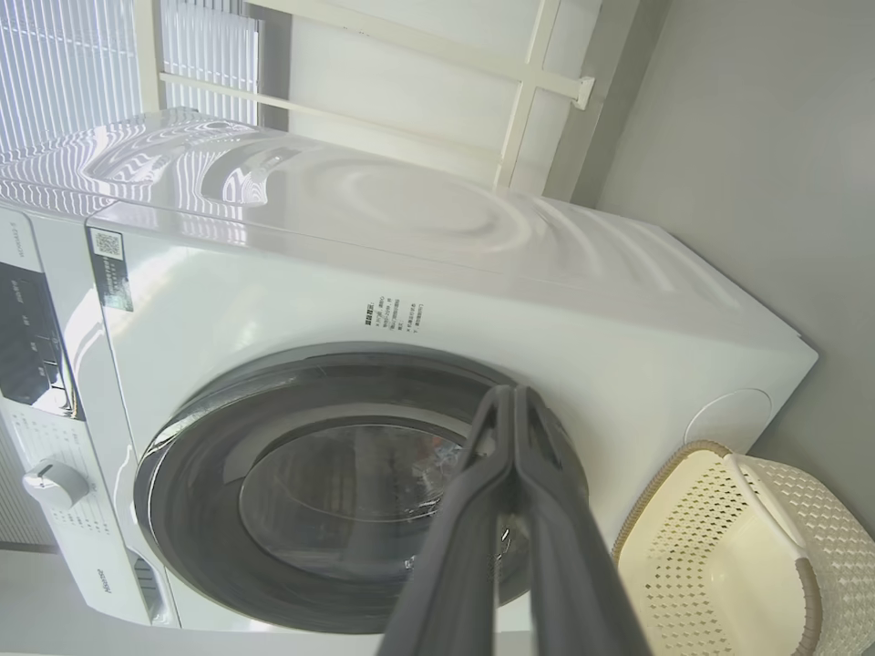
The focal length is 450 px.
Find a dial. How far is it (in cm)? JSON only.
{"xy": [55, 483], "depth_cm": 42.7}
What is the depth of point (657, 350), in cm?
44.6
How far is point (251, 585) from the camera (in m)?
0.544
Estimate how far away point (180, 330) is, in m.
0.363
